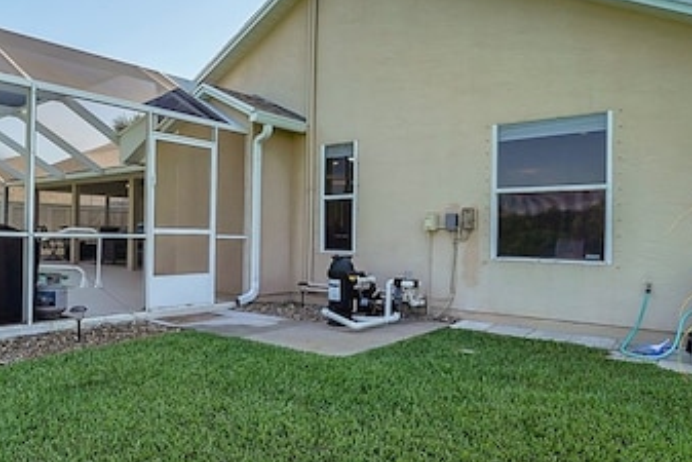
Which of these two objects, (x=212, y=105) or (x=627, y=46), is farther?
(x=212, y=105)

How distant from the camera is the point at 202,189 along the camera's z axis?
8836 millimetres

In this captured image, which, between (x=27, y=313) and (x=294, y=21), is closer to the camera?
(x=27, y=313)

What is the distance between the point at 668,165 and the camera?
6818mm

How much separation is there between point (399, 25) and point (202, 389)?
22.0 feet

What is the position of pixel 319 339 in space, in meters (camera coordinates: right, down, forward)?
(-0.34, 1.34, 6.82)

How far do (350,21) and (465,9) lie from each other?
2136 millimetres

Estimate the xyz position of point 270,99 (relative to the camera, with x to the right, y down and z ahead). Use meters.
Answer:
(-1.48, -2.54, 10.62)

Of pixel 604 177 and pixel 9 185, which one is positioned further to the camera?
pixel 9 185

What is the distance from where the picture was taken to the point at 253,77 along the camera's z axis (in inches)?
433

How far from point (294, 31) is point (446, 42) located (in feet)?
10.8

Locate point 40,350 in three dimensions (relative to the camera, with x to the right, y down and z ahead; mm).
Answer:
(-3454, 1338, 6103)

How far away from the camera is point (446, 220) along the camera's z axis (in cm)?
824

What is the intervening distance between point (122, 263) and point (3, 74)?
673 centimetres

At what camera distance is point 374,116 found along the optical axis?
9186 mm

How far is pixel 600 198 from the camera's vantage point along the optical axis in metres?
7.24

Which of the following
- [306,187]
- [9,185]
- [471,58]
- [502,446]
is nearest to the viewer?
[502,446]

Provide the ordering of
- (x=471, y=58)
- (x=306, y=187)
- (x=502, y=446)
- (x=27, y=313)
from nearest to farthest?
(x=502, y=446) → (x=27, y=313) → (x=471, y=58) → (x=306, y=187)

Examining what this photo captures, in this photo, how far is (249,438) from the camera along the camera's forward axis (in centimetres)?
372

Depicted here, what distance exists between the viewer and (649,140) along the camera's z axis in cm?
693

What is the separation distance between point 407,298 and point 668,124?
13.2 feet

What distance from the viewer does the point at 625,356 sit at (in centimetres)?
620

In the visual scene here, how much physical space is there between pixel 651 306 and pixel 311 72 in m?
6.54
